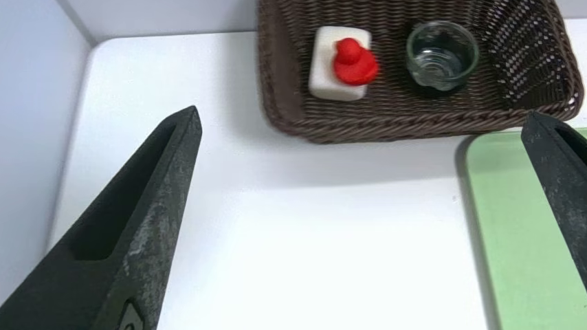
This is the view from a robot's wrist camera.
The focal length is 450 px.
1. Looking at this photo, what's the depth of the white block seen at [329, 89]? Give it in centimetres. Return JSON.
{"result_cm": 47.2}
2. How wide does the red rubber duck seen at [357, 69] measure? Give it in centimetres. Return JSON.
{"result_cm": 4.4}
